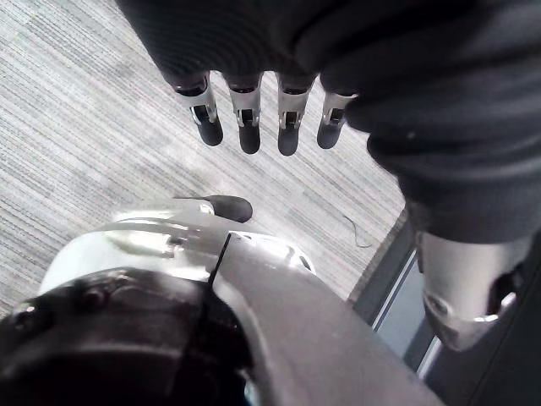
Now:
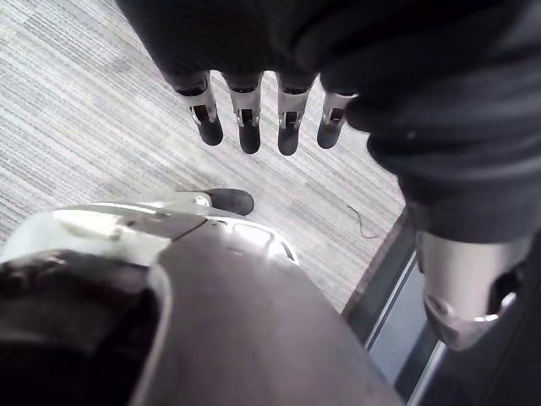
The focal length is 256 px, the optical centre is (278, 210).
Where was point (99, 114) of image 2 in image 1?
[100, 118]
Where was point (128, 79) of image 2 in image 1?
[130, 84]
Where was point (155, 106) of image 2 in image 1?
[157, 112]
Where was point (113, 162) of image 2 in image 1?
[113, 166]
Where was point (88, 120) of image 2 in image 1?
[89, 124]
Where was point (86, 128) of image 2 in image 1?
[87, 131]
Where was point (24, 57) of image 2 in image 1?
[26, 58]
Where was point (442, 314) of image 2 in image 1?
on the gripper
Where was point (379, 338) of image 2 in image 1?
hidden
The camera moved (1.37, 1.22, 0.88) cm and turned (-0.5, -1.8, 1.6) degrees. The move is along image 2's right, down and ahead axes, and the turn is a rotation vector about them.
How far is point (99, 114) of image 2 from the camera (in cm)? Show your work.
In image 1: (100, 118)
Lens distortion: small
Corrected for the turn = (100, 118) rotated by (0.5, 1.8, -1.6) degrees = (109, 122)
Disparity in x = 109 - 99 = 10 px
Pixels from centre = 109 - 278 = -169 px
Depth = (focal length * move right - pixels from centre * move ahead) / disparity = (256 * 1.37 - (-169) * 0.88) / 10 = (350.72 - (-148.72)) / 10 = 499.44 / 10 = 49.9 cm
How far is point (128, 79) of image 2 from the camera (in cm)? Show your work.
In image 1: (130, 84)
Lens distortion: small
Corrected for the turn = (130, 84) rotated by (0.5, 1.8, -1.6) degrees = (137, 87)
Disparity in x = 137 - 128 = 9 px, too small to triangulate
Depth by eye ~ 50.8 cm
